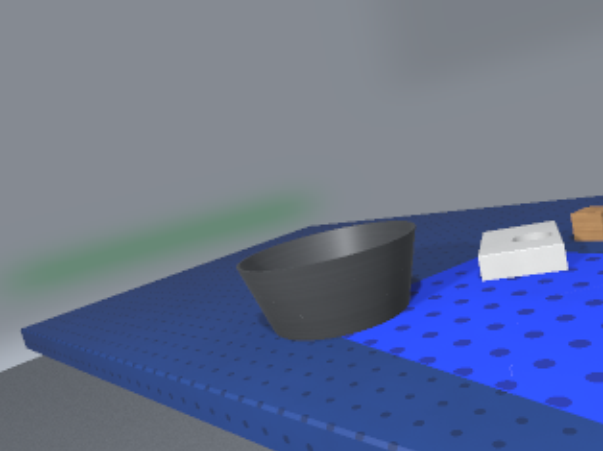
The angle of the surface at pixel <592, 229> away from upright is 1 deg.
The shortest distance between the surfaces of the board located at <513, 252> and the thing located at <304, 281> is 51 mm.
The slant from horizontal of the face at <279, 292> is 74 deg.
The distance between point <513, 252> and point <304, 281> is 166 mm.
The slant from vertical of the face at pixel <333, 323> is 16 deg.
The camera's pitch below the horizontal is 7 deg.
